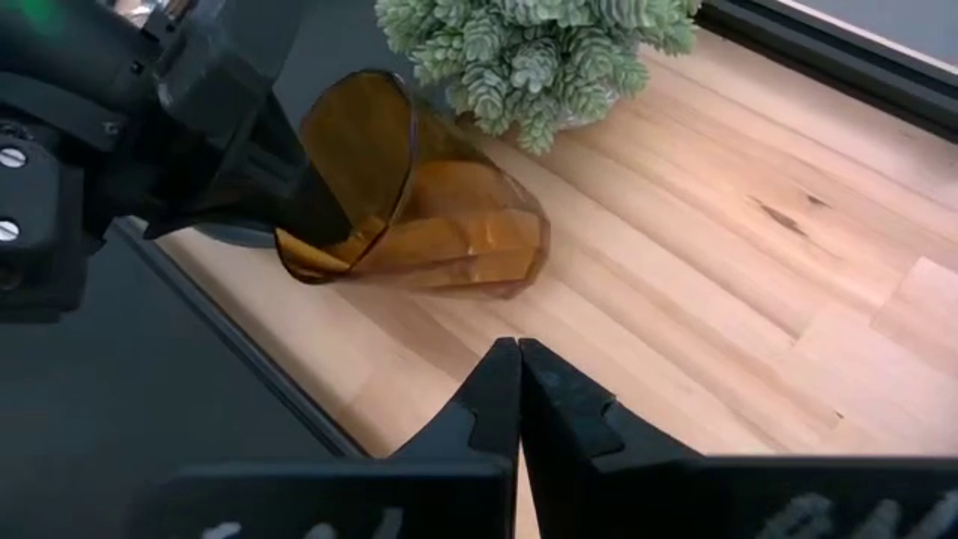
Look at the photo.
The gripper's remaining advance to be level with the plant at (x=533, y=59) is 13.5 centimeters.
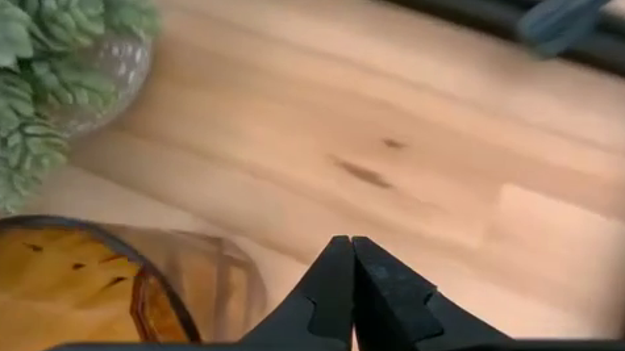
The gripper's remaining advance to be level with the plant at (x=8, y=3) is 2.4 centimeters.
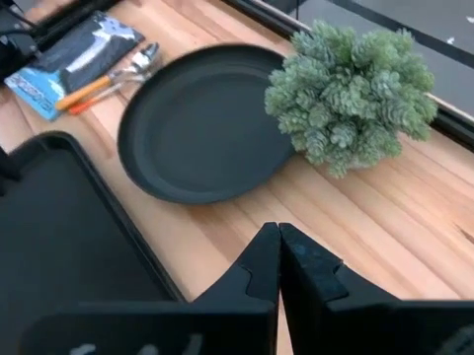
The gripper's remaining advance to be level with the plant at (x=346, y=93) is 17.3 centimeters.
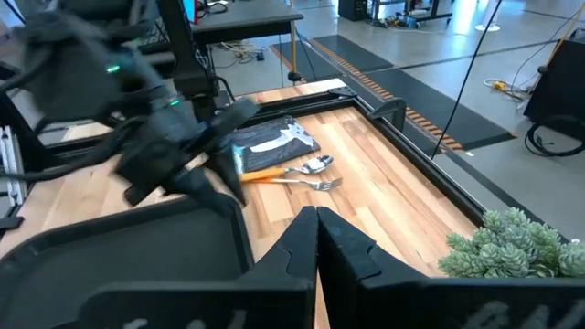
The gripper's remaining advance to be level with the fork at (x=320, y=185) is 39.5 centimeters.
